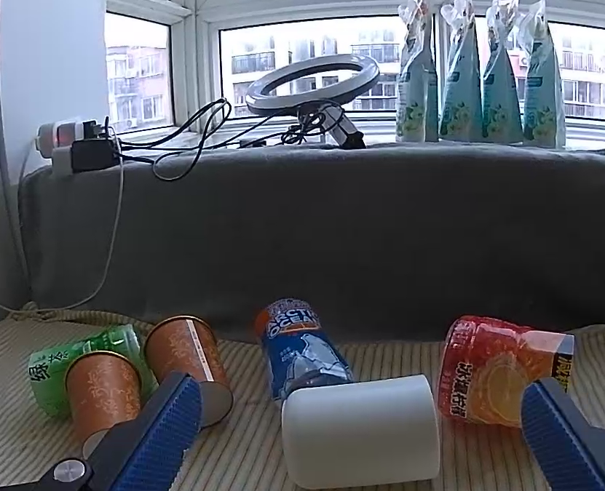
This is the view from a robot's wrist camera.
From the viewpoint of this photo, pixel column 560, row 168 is 16.3 inches away.
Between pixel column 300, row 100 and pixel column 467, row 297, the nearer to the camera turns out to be pixel column 467, row 297.
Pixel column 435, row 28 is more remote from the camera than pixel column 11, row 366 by 4.8 inches.
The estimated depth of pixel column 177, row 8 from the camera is 43.3 inches.
